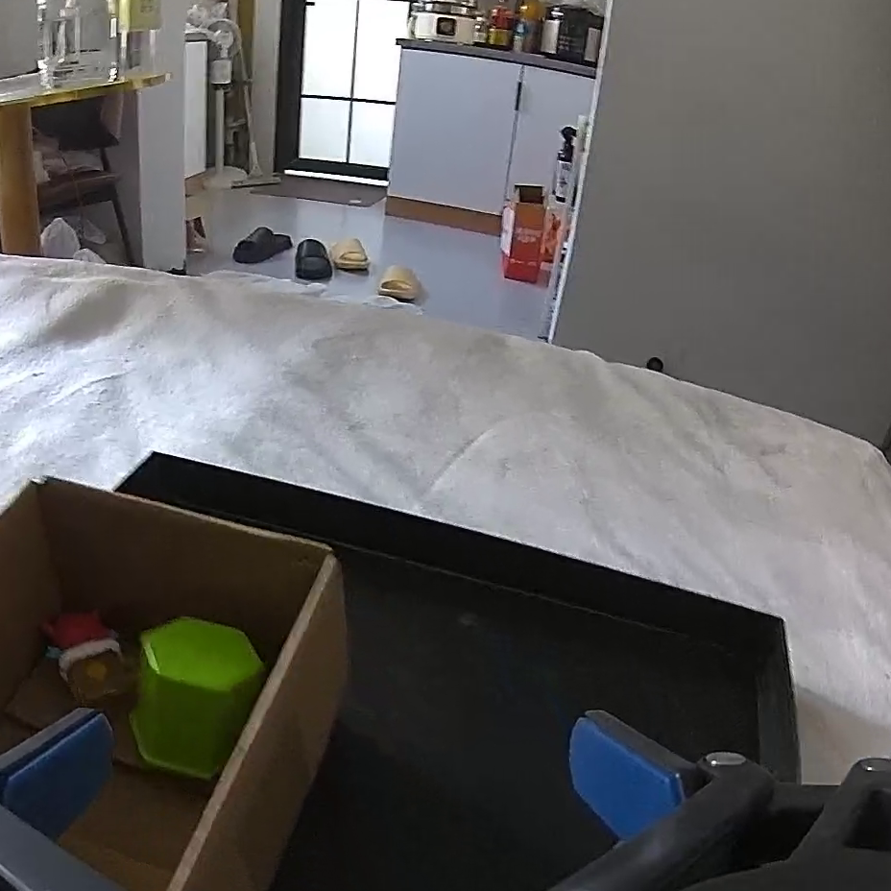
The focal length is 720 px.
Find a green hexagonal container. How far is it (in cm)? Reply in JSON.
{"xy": [204, 674], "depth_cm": 27.8}
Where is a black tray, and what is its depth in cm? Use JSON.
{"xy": [487, 644], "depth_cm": 38.1}
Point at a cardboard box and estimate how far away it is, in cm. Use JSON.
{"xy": [523, 215], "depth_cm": 201.1}
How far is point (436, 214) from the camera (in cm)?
257.8
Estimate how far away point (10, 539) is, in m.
0.298
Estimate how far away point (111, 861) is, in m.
0.262
